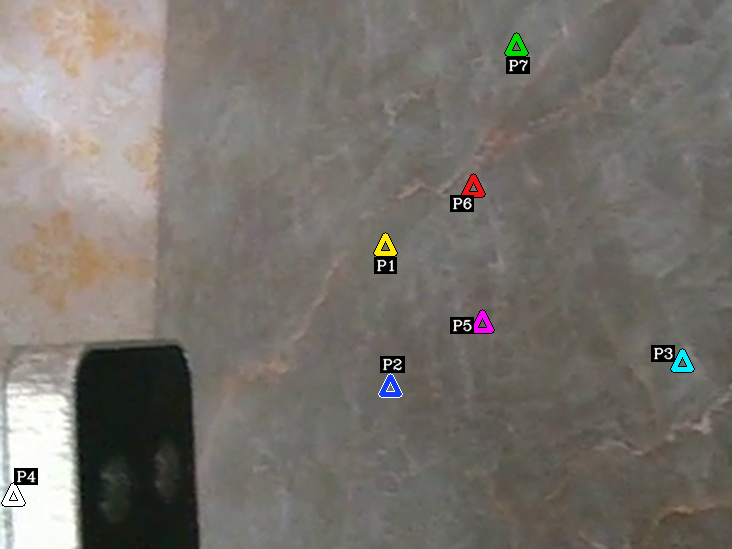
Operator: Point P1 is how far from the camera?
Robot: Roughly 28.4 cm
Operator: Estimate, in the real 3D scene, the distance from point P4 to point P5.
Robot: Roughly 12.6 cm
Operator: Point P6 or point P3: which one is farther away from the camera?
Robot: Point P6
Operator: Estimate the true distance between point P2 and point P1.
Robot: Roughly 4.2 cm
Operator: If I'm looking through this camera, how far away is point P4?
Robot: Roughly 13.4 cm
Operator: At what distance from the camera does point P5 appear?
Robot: Roughly 23.3 cm
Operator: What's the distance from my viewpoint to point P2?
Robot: Roughly 27.7 cm
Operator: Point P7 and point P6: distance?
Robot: Roughly 3.7 cm
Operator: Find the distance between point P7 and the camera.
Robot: Roughly 22.7 cm
